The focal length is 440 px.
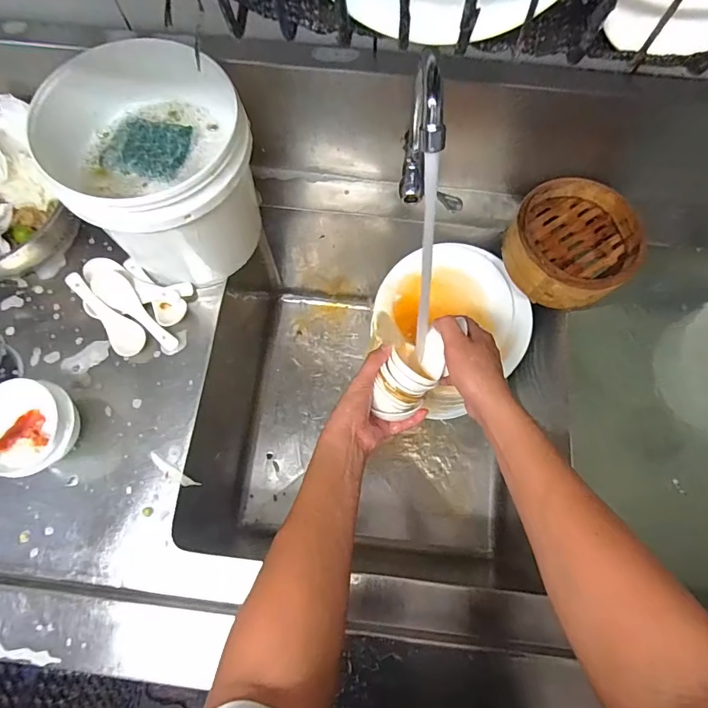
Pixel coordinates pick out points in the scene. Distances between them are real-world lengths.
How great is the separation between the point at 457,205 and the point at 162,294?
1.321ft

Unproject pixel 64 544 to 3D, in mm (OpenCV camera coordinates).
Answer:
(-347, 228, 528)

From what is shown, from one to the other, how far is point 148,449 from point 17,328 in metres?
0.267

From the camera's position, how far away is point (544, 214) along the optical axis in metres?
0.616

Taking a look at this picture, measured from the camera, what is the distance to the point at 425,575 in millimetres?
769

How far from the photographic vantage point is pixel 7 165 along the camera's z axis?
24.63 inches

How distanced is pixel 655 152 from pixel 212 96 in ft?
1.990

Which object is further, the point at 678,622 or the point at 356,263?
the point at 356,263

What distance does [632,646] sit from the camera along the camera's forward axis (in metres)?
0.296

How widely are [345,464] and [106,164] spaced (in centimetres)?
45.9

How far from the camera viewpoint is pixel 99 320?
1.946ft

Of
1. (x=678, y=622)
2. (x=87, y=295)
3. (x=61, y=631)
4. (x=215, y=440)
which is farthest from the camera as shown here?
(x=215, y=440)

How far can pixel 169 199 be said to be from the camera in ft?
1.451

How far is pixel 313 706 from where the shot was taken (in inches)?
12.50

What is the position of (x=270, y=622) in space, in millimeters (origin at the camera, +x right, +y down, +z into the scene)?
(-64, 207, 338)

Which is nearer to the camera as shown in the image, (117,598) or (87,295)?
(117,598)

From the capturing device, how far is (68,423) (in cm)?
51.1

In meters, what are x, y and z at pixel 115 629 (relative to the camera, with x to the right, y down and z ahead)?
(-0.264, 0.306, 0.488)

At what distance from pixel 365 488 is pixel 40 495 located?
506mm

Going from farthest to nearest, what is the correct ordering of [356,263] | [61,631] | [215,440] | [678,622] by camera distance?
[356,263] → [215,440] → [61,631] → [678,622]

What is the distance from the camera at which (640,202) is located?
66.4 centimetres

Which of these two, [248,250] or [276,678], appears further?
[248,250]

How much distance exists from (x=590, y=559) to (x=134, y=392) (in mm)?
538
